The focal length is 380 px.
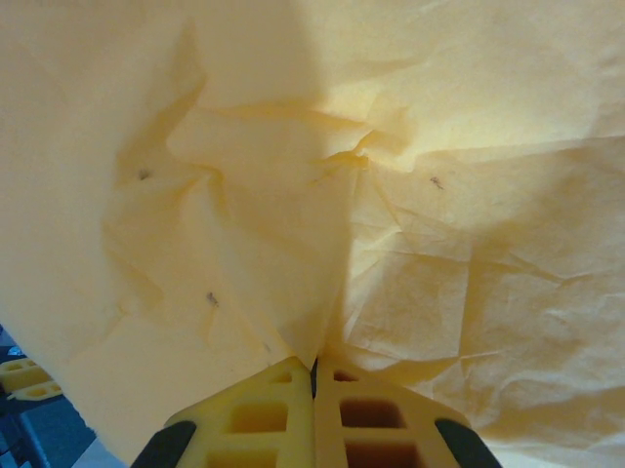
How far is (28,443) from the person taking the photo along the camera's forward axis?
0.219m

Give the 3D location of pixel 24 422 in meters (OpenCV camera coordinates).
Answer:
(-0.160, 0.106, 0.215)

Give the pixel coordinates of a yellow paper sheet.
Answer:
(342,195)

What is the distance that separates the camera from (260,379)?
7.8cm

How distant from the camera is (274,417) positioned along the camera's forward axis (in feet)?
0.234

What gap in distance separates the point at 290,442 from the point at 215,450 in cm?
1.1

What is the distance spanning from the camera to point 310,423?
6.2cm

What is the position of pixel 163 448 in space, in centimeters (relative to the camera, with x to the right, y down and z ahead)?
(-2.1, 3.1, 5.6)

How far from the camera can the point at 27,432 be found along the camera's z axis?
217 millimetres

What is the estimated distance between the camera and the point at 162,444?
0.057 metres

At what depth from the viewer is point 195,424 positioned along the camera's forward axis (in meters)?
0.062

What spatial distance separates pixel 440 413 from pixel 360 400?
1.4 cm

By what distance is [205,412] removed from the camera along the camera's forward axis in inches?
2.58

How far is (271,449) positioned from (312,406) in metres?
0.012
